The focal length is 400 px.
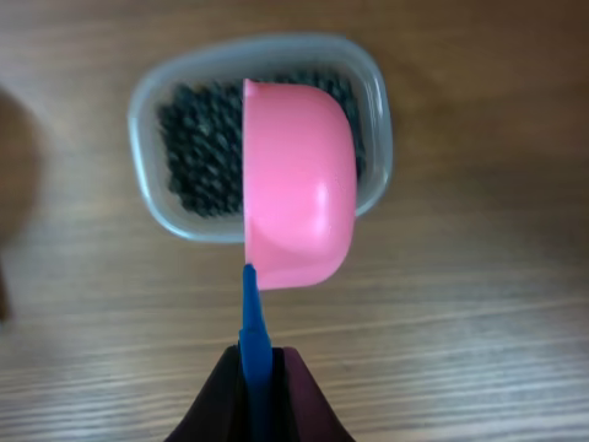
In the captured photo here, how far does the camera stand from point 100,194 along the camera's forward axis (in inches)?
12.47

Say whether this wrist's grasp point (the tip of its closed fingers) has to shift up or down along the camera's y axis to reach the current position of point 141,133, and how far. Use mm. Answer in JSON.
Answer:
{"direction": "up", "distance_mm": 90}

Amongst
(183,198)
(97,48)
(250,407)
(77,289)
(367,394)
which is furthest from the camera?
(367,394)

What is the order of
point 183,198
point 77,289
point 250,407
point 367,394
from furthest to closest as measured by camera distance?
point 367,394 > point 77,289 > point 183,198 > point 250,407

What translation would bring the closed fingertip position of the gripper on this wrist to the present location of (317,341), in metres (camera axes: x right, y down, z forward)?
(0.027, 0.070, 0.253)

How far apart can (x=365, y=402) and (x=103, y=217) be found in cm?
27.9

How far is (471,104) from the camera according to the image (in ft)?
1.055

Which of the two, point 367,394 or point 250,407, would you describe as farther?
point 367,394

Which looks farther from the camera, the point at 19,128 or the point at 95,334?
the point at 95,334

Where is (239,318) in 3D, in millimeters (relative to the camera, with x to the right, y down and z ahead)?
(-48, 84, 341)

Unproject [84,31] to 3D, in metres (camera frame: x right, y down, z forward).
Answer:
(-0.164, -0.148, 0.296)

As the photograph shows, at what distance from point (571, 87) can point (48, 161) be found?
0.420 metres

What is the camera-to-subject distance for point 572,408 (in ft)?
1.215

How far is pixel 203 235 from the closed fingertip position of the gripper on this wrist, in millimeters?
167

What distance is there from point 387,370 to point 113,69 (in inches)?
13.37

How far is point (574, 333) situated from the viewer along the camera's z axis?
0.358 metres

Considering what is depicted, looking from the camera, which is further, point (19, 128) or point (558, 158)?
point (558, 158)

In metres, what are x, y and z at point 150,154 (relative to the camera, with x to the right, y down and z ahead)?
(-0.092, -0.043, 0.247)

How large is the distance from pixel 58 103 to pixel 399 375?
36.7cm

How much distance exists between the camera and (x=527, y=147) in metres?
0.329

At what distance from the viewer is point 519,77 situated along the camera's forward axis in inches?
12.61

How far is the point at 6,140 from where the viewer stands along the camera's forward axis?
30.6cm

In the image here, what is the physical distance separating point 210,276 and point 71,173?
5.62 inches

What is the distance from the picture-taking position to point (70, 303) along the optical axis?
0.330 m

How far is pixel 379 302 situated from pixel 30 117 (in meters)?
0.327

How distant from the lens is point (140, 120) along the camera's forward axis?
0.240 meters

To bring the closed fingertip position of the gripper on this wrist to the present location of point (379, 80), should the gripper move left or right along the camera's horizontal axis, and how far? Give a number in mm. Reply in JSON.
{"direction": "right", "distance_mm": 59}
